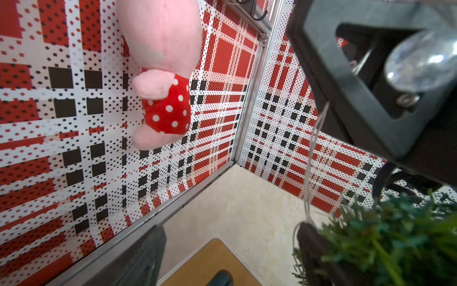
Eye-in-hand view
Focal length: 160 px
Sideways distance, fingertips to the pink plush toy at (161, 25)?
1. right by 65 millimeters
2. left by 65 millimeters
2
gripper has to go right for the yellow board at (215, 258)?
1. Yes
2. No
2
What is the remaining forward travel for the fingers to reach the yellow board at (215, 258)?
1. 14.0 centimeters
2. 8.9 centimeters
2
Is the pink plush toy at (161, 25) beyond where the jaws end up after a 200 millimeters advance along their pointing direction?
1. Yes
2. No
2
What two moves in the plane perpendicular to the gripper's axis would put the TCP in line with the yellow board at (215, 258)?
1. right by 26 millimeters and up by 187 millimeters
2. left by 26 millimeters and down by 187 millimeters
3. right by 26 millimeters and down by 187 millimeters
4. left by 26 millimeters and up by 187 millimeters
2
